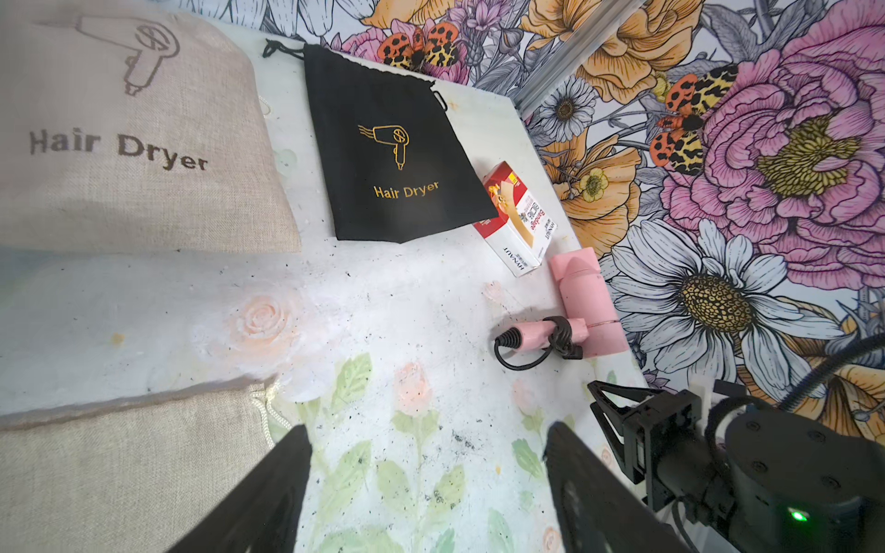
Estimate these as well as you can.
**Question:** Hey, quick one: is the beige pouch at <136, 154> or the pink hair dryer farther from the gripper's fingertips?
**Answer:** the pink hair dryer

**Question:** If the pink hair dryer is your reference, is the black pouch at <404, 187> up or down in this image?
**Answer:** up

**Question:** The pink hair dryer is the target. Which way does the black pouch at <404, 187> have to move in the image to reach it, right or left?
**Answer:** right

**Question:** So to get the black pouch at <404, 187> to the beige pouch at <136, 154>, are we moving it closer to the camera or farther from the camera?
**Answer:** closer

